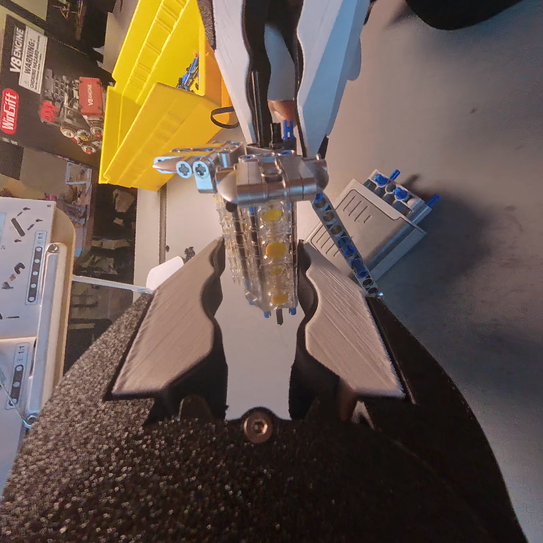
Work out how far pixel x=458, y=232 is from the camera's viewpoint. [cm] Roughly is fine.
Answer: 15 centimeters
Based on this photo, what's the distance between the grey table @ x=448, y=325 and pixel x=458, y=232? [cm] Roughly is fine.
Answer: 6 centimeters
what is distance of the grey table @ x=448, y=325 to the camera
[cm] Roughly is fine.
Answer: 15 centimeters
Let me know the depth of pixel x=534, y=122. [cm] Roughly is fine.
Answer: 13 centimeters
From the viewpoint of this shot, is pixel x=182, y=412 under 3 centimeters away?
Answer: no
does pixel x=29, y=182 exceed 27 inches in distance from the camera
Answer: yes
